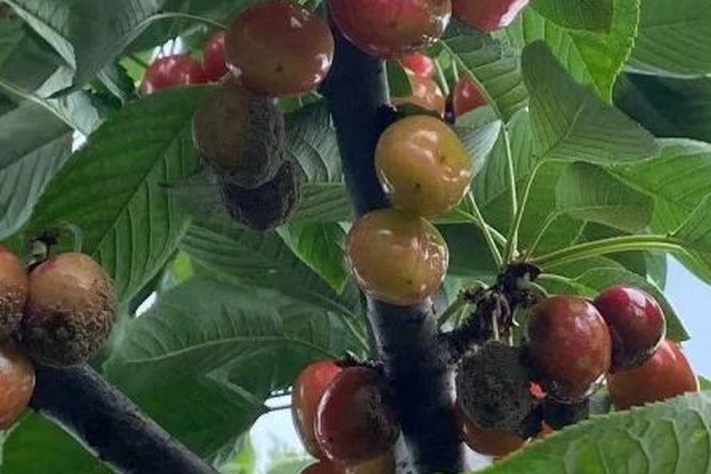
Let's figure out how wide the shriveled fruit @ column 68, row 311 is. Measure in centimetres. Just about 2.1 cm.
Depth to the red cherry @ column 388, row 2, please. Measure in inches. Looks like 17.6 in.
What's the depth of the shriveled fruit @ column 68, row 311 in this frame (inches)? It's roughly 16.7 in from the lens.
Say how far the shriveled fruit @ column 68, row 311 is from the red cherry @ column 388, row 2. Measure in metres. Best guess: 0.082 m.
